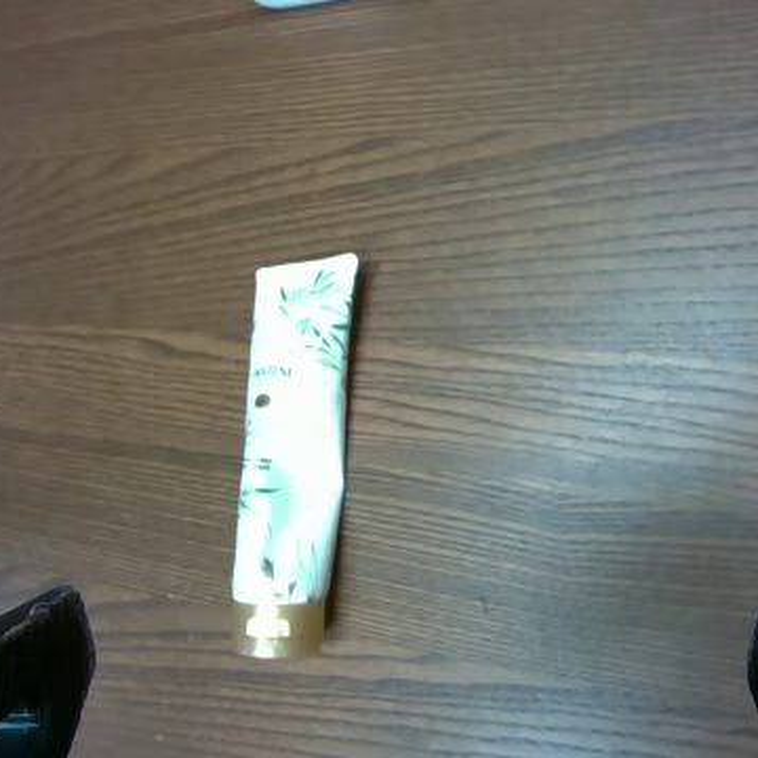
What is the forward (approach-axis) distance from the jaw tips to the tube at (304, 291)? (Unit: millimetres) Format: JSON
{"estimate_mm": 292}
I need to line up with the tube at (304, 291). How far sideways? (Unit: millimetres) Format: JSON Positive means right.
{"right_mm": -64}
